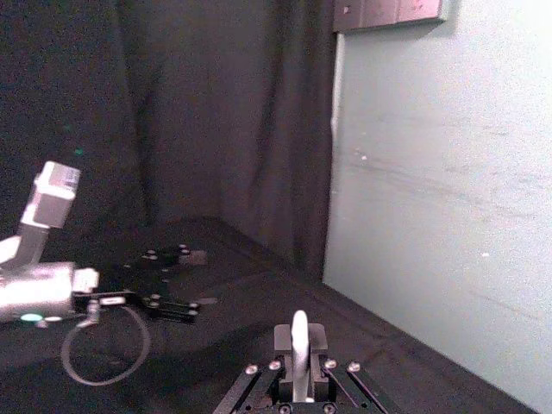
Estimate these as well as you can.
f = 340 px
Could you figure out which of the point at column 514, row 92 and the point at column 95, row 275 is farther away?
point at column 514, row 92

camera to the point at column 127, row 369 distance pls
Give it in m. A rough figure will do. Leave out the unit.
0.42

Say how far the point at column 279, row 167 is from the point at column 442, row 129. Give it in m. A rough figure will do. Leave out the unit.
0.42

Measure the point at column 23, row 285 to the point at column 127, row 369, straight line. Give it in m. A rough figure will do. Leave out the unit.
0.17

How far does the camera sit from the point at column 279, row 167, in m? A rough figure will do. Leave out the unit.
0.94

